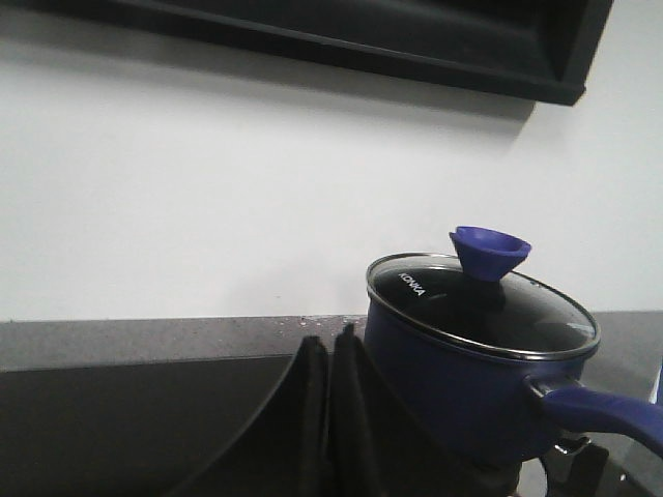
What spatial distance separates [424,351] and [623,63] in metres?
0.541

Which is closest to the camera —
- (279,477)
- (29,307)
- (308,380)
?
(279,477)

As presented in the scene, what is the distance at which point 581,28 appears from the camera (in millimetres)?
553

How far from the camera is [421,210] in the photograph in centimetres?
63.6

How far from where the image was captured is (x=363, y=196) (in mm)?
605

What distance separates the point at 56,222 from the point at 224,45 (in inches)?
9.54

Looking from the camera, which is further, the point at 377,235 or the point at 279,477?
the point at 377,235

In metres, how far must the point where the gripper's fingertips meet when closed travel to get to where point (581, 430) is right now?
0.217

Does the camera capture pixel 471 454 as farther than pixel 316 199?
No

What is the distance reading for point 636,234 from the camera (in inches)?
30.15

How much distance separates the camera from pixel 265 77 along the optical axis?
0.534 m

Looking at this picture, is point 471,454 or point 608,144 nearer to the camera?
point 471,454

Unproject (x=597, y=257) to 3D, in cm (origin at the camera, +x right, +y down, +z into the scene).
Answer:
(38.9, 4.3, 75.6)

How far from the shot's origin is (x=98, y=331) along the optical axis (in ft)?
1.747

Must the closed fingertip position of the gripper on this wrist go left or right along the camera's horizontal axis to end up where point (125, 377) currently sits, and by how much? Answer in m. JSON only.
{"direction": "left", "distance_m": 0.188}

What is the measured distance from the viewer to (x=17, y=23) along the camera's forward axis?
44.9 centimetres

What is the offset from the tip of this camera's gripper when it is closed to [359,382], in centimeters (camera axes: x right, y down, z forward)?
(0.5, -0.6, -2.7)

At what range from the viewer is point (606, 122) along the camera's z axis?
0.683 metres

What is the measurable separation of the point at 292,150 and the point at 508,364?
1.126 ft

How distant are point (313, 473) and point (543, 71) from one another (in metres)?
0.603

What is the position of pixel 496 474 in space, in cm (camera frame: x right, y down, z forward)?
(11.2, 16.8, 35.1)

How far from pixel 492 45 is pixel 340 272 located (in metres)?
0.312

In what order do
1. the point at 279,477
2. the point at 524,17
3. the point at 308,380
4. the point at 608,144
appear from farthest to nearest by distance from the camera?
the point at 608,144
the point at 524,17
the point at 308,380
the point at 279,477

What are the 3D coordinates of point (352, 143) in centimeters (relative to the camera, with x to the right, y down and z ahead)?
(2.4, -9.7, 58.5)

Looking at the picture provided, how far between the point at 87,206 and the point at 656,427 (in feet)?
1.621

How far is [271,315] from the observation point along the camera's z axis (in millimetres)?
621

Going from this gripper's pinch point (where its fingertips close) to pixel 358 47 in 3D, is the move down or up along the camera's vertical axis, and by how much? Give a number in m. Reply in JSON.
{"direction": "up", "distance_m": 0.206}
